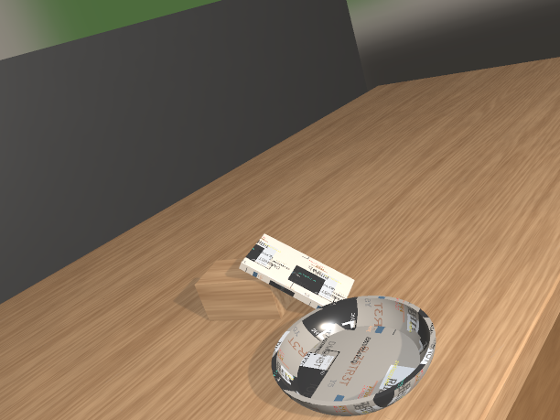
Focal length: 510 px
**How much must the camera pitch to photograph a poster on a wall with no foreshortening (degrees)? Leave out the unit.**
20

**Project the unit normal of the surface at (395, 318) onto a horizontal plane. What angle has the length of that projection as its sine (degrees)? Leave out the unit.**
56

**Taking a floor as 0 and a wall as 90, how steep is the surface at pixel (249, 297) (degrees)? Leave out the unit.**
90

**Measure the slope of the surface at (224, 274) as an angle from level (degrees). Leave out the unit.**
0

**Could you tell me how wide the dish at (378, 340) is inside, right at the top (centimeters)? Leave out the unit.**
11.7

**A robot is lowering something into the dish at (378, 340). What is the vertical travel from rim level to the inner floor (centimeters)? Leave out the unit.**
2.0

